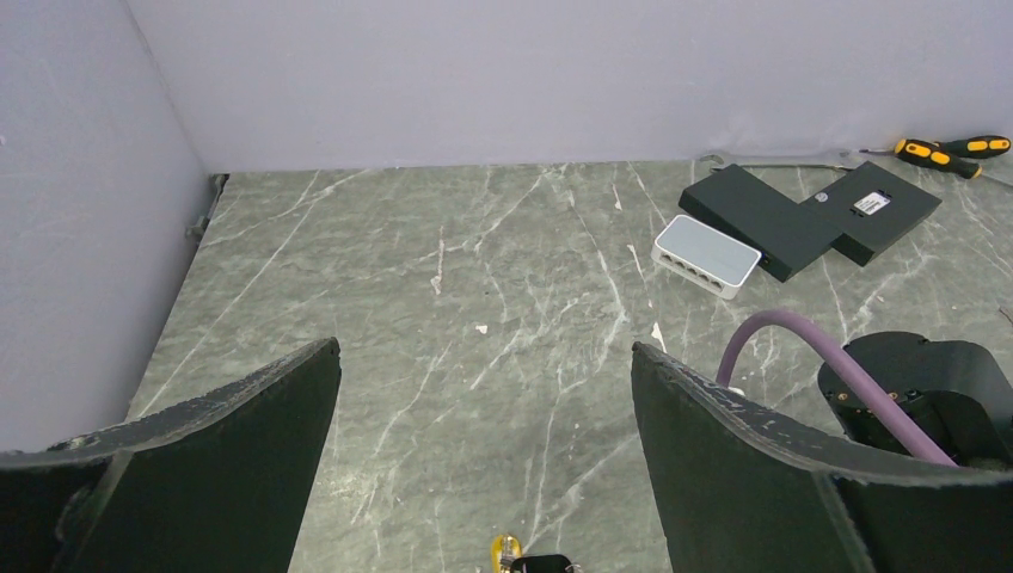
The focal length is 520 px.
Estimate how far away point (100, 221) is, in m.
0.480
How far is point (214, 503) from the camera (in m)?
0.085
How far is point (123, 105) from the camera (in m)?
0.524
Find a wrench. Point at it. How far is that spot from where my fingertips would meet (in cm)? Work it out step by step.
Where the fingertips would meet: at (484, 350), depth ≈ 14.9 cm
Wrench: at (842, 160), depth ≈ 71.4 cm
Ahead = object depth - fingertip depth = 71.4 - 14.9 = 56.5 cm
Right of the fingertips ≈ 47.8 cm
Down from the fingertips ≈ -19.8 cm
Total distance = √(ahead² + right² + down²) = √(56.5² + 47.8² + (-19.8)²) = 76.6 cm
